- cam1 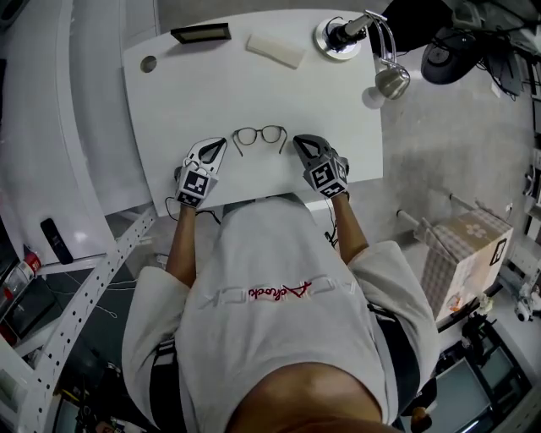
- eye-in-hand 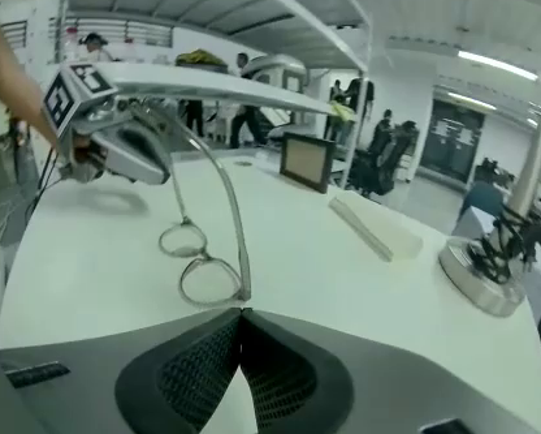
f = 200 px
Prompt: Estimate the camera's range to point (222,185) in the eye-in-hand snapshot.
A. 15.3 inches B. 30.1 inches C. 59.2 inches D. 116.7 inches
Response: A

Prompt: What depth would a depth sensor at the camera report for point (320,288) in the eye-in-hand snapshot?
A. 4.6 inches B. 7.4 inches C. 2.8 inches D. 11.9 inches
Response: B

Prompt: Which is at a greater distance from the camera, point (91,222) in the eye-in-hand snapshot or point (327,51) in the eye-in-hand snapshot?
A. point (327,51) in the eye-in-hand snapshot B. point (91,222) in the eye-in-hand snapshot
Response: A

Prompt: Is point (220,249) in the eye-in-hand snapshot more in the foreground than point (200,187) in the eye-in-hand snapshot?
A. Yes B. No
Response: A

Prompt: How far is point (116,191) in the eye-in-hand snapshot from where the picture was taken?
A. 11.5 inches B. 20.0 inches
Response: A

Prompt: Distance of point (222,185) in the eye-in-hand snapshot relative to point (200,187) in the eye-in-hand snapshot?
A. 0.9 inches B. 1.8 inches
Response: B

